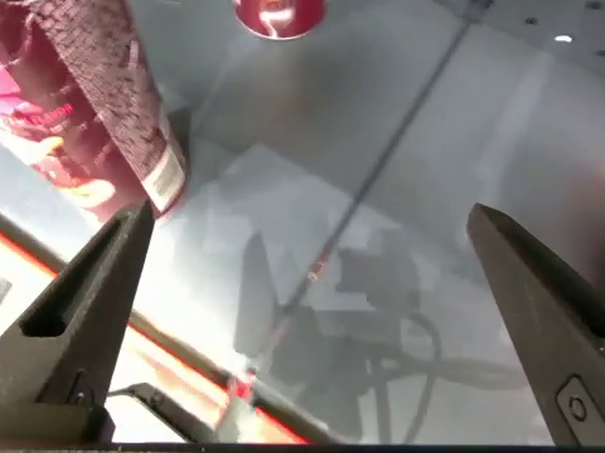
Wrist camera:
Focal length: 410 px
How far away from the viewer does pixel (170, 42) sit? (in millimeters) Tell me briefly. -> The z-distance from the camera to pixel (170, 42) is 288 millimetres.
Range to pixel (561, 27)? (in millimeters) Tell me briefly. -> Pixel (561, 27) sits 275 millimetres from the camera.
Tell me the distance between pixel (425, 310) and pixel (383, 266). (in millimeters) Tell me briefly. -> Pixel (425, 310) and pixel (383, 266) sit about 32 millimetres from each other.
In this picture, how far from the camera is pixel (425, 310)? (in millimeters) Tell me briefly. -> Relative to the camera, pixel (425, 310) sits at a depth of 226 millimetres.
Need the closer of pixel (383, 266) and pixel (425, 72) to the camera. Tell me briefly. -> Checking pixel (383, 266) against pixel (425, 72), the one with less depth is pixel (383, 266).
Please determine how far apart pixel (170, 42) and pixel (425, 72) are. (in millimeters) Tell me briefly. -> The straight-line distance between pixel (170, 42) and pixel (425, 72) is 180 millimetres.
